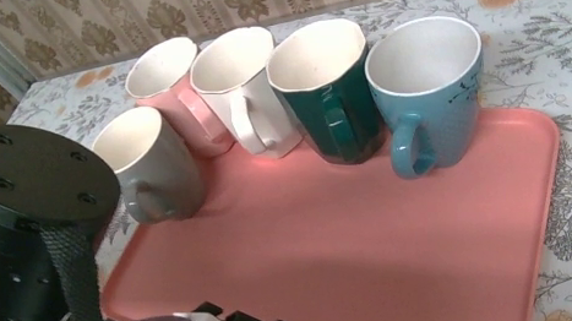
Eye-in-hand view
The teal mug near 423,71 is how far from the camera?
~38.2 centimetres
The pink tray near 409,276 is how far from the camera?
~36.8 centimetres
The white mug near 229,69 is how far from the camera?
~45.0 centimetres
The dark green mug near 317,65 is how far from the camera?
~41.5 centimetres
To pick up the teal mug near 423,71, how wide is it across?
~7.1 centimetres
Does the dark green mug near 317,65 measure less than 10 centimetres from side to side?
yes
